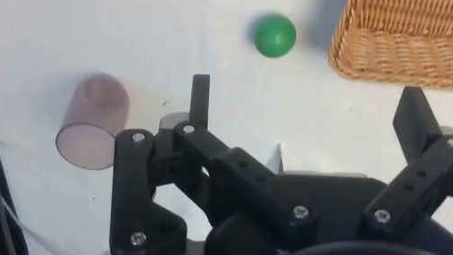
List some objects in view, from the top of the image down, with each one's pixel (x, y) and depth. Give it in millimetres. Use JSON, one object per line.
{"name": "green ball", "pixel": [275, 35], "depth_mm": 552}
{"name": "purple translucent cup", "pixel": [96, 112], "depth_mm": 580}

